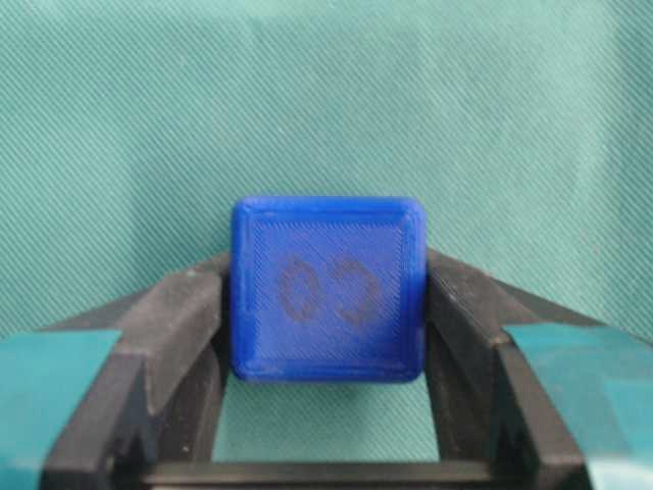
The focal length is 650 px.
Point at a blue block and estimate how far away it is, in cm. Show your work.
Pixel: (327, 289)
Endpoints: (231, 288), (423, 290)
Apparent size = √((423 - 231)² + (290 - 288)²) = 192 px
Actual size ≈ 4.1 cm
Depth = focal length · actual size / apparent size = 650 · 4.1 / 192 = 13.9 cm
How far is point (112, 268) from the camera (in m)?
0.178
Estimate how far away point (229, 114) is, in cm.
17.9
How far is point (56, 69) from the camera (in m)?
0.177
